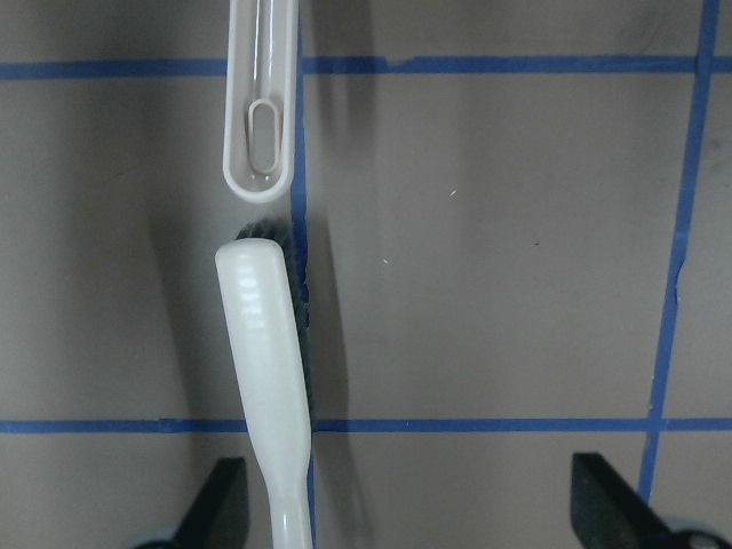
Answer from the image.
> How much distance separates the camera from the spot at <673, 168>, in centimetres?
32.7 cm.
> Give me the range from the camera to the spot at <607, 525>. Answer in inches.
4.9 in.
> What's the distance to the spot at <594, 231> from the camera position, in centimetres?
33.6 cm.
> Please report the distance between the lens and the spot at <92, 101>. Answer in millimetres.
317 mm.
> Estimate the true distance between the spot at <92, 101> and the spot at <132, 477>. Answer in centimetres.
25.9 cm.
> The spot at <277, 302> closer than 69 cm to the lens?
Yes.
